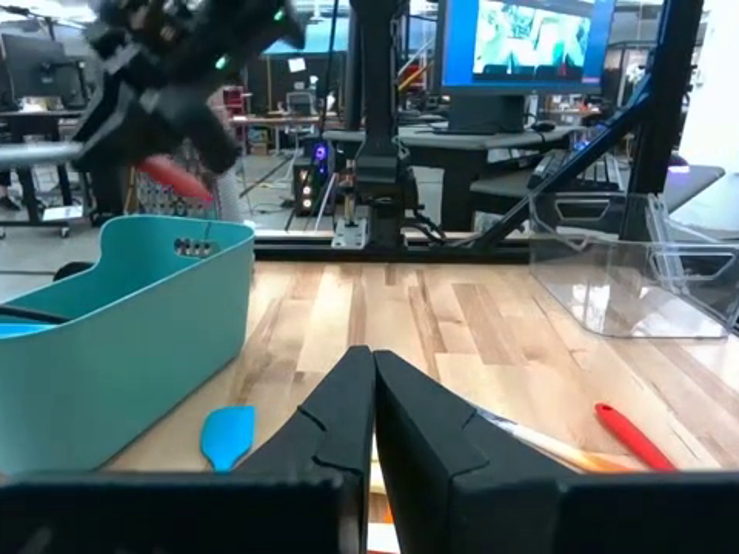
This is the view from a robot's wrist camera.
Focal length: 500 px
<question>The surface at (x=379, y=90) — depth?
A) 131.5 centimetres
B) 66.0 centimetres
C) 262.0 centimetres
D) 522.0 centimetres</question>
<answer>B) 66.0 centimetres</answer>
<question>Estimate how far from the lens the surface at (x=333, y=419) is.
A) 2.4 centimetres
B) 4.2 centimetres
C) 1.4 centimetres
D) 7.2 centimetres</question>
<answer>D) 7.2 centimetres</answer>
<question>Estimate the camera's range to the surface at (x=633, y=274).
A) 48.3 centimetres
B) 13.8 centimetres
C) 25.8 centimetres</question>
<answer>A) 48.3 centimetres</answer>
